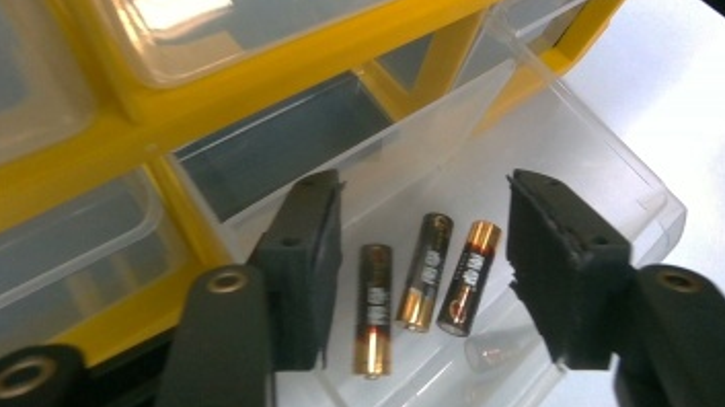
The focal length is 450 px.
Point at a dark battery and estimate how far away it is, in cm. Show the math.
Position in the image: (374, 274)
Edges: (371, 377), (374, 245)
Apparent span = √((374 - 371)² + (377 - 245)²) = 132 px
Real span ≈ 4.9 cm
Distance from the camera = focal length × real span / apparent span = 450 × 4.9 / 132 = 16.7 cm
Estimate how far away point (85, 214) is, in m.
0.100
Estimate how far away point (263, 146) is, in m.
0.221
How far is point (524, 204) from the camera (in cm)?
9.4
